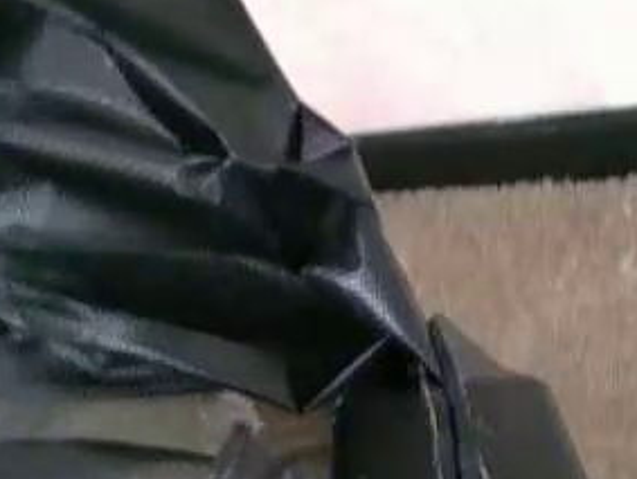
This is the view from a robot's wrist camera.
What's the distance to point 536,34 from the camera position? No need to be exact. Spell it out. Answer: twenty inches
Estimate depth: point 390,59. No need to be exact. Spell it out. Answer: twenty-two inches
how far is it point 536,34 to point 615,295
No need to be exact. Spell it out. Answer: six inches
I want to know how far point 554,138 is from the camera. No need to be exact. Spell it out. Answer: twenty-three inches
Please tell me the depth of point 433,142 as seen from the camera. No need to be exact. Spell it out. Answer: twenty-four inches
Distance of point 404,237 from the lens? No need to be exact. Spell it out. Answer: twenty-five inches
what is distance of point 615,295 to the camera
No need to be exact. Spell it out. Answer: twenty-one inches
